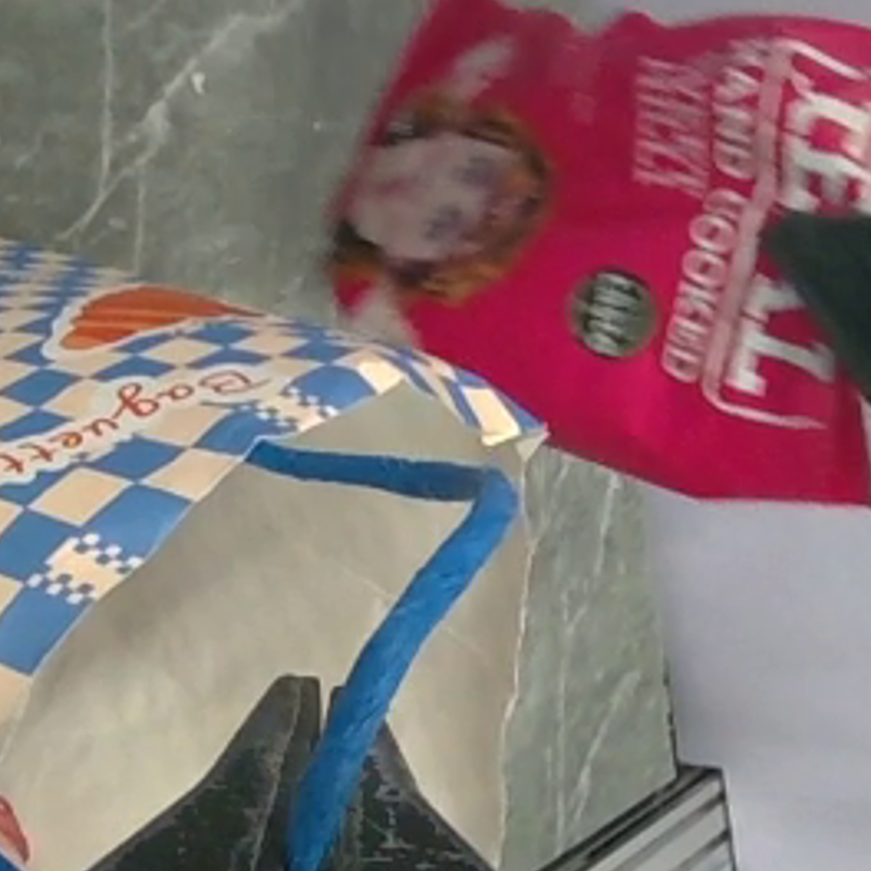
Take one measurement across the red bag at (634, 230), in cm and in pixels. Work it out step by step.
Physical size ~ 15.5 cm
Edge pixels: (579, 452), (685, 26)
Size in the image = sqrt((685 - 579)**2 + (452 - 26)**2) = 439 px
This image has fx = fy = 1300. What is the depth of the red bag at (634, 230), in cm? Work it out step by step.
Distance from the camera = focal length * physical size / size in the image = 1300 * 15.5 / 439 = 45.9 cm
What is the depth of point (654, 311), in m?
0.463
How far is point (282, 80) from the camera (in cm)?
62.6
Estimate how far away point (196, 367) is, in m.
0.231
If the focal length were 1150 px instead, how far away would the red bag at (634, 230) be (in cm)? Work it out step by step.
Distance from the camera = focal length * physical size / size in the image = 1150 * 15.5 / 439 = 40.6 cm
